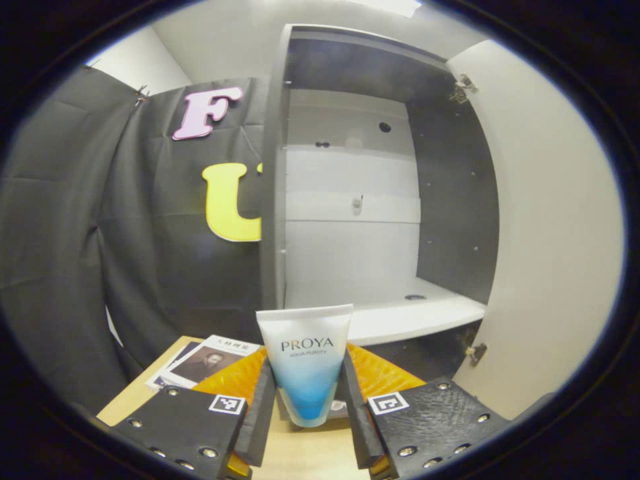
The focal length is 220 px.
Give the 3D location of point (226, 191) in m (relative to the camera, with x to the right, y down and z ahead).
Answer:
(-0.326, -0.197, 0.678)

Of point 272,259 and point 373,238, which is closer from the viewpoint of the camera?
point 272,259

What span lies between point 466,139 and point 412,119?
0.892 ft

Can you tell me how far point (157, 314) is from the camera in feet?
2.093

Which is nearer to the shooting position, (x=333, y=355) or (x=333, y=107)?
(x=333, y=355)

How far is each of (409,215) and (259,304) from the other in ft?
1.934

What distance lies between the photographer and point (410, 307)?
34.7 cm

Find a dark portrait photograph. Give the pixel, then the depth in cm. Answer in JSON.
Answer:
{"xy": [204, 363], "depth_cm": 41.0}

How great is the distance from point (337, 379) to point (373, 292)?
1.183ft

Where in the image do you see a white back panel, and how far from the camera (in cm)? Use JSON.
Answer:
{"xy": [353, 201], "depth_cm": 53.8}

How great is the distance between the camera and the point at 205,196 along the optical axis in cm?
67.0

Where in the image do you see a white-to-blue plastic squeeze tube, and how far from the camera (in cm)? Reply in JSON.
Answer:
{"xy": [307, 363], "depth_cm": 9.6}

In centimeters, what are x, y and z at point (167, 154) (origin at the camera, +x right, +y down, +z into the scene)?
(-61.0, -40.1, 63.1)

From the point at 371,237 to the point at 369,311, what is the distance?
258mm

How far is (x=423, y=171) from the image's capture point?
0.527 meters

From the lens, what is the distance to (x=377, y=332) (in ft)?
0.869

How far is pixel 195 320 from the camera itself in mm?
675

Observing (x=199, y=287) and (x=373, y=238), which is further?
(x=199, y=287)

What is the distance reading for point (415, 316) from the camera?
308 millimetres

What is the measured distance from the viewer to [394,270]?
0.565 meters
